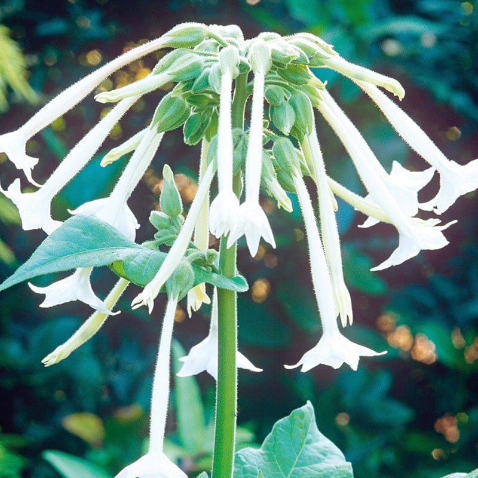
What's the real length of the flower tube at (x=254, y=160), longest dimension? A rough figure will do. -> I'd guess 7 centimetres.
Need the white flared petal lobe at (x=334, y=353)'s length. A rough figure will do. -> close to 4 centimetres
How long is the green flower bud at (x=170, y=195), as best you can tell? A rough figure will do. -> My estimate is 2 centimetres.
